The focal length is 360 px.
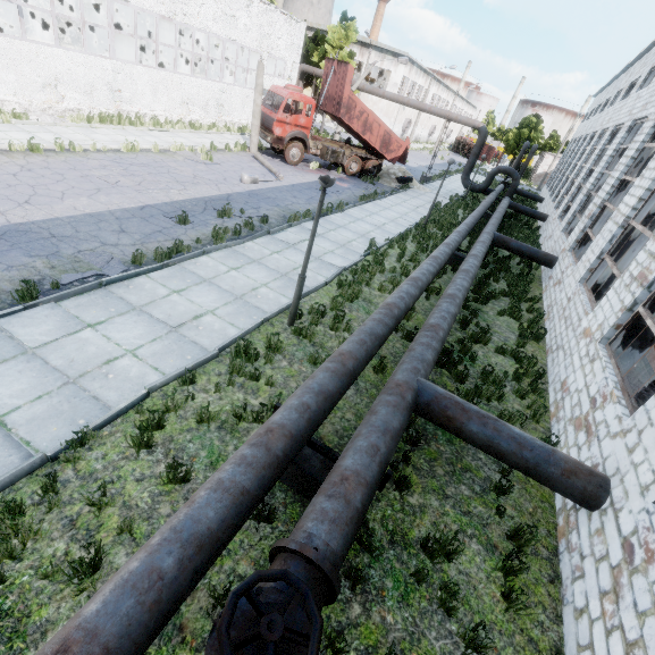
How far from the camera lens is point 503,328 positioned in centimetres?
1145

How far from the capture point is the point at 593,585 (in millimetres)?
4433

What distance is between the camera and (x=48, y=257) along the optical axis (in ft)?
26.8

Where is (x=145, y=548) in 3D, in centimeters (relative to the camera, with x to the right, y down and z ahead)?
(-152, 186, 303)

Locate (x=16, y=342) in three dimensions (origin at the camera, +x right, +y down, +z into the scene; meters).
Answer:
(-5.10, 0.25, 6.01)

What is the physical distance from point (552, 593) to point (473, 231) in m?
17.9

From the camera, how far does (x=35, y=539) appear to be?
12.8ft

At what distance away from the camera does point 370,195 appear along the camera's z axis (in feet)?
67.7

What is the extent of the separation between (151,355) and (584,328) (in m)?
9.88

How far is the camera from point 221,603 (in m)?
3.76

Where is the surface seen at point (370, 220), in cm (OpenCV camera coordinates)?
(206, -507, 1735)

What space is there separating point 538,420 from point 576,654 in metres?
4.40

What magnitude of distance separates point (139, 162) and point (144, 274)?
367 inches

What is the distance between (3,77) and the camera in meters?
15.5

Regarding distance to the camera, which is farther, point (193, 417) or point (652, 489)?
point (193, 417)

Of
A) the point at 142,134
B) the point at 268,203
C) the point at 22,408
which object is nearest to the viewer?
the point at 22,408

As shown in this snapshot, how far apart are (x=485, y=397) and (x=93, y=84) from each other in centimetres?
2301

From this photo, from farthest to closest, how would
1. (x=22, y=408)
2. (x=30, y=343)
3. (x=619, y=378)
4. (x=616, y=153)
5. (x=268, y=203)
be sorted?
(x=616, y=153) → (x=268, y=203) → (x=619, y=378) → (x=30, y=343) → (x=22, y=408)

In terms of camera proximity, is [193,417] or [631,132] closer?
[193,417]

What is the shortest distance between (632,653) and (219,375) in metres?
6.31

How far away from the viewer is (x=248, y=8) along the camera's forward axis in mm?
24327

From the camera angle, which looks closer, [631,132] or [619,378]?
[619,378]

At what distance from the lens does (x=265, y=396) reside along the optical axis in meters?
6.45
